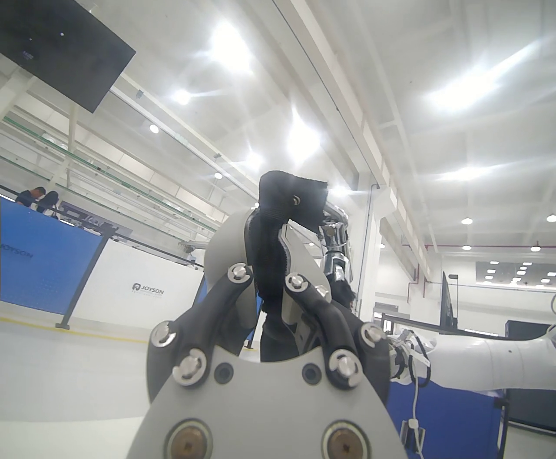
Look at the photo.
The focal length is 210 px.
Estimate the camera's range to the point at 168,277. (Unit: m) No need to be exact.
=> I'd say 2.94 m.
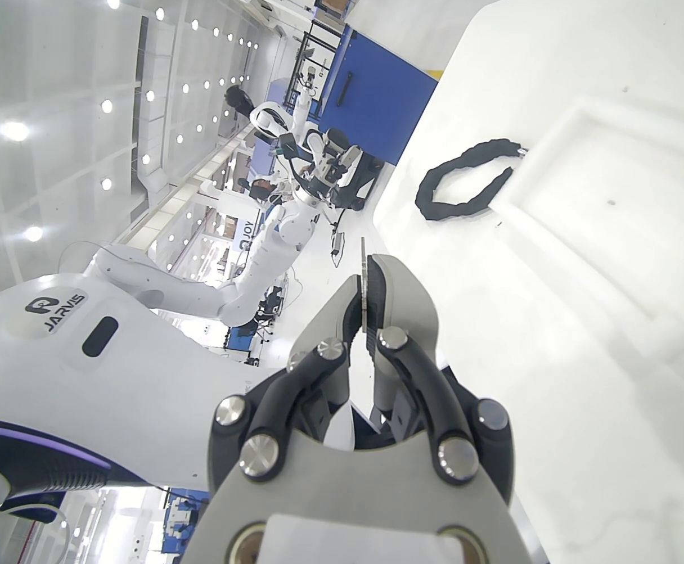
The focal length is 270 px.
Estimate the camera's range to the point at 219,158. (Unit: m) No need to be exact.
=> I'd say 5.91 m.
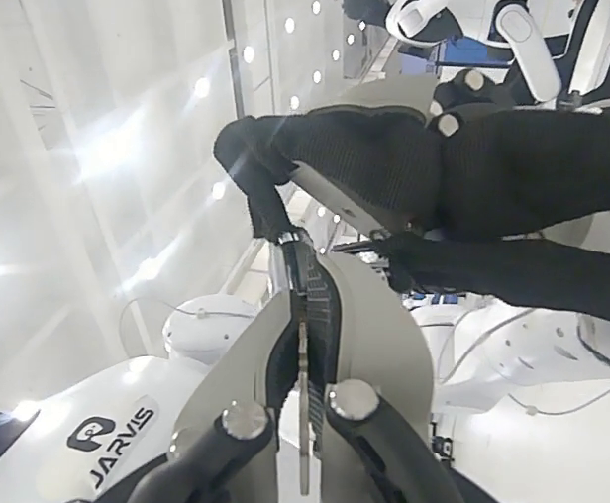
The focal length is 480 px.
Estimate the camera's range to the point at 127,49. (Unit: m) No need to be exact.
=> I'd say 4.17 m.
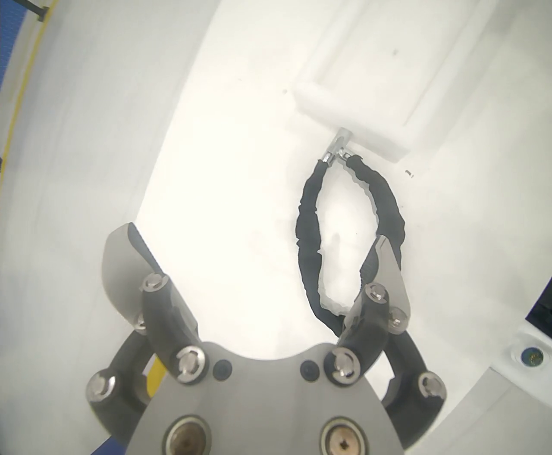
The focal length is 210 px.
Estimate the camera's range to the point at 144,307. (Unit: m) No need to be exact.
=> I'd say 0.08 m.
